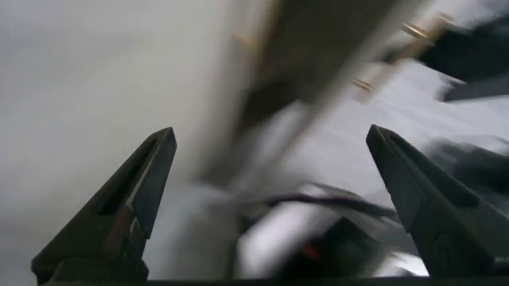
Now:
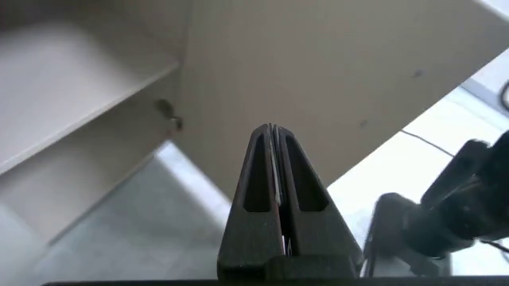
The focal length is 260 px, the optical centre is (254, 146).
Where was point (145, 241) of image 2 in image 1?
[276, 180]
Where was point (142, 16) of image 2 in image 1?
out of view
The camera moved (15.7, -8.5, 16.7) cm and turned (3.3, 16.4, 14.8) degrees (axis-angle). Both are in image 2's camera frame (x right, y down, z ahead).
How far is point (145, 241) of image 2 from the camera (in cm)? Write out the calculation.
In image 1: (276, 180)
Lens distortion: small
Without the rotation = (276, 180) rotated by (-3.3, -16.4, -14.8) degrees = (212, 199)
Shift in x = 212 − 145 = 67 px
Pixels from centre = 212 − 254 = -42 px
Depth = (focal length × move right − pixels from centre × move ahead) ÷ shift = (260 × 15.7 − (-42) × 16.7) ÷ 67 = (4082 − (-701.4)) ÷ 67 = 4783.4 ÷ 67 = 71.4 cm
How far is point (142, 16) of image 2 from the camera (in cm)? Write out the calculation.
In image 1: out of view, so can't triangulate
Depth by eye ≈ 55.0 cm
